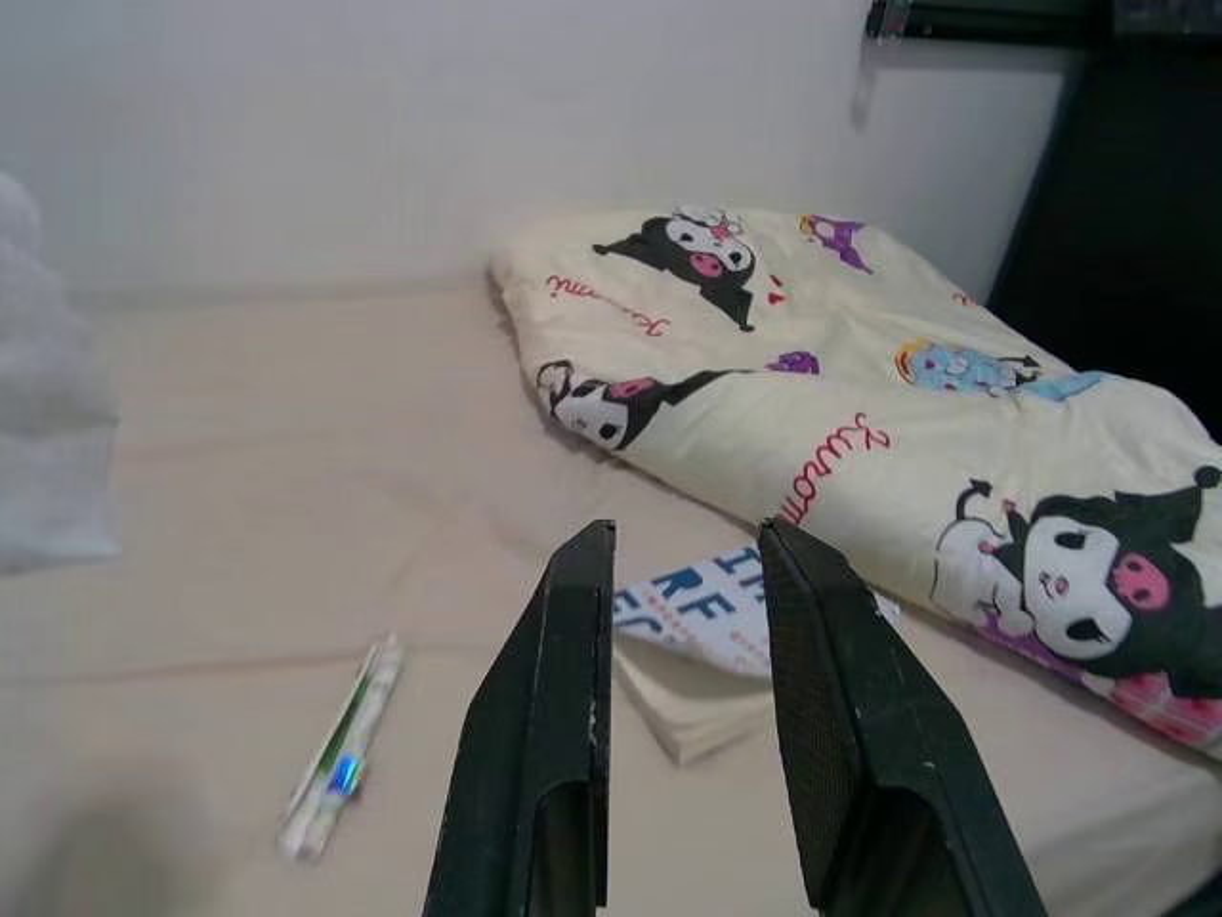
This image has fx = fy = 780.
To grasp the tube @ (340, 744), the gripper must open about 3 centimetres.
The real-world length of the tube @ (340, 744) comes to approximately 15 centimetres.
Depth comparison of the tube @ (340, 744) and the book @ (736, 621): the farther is the book.
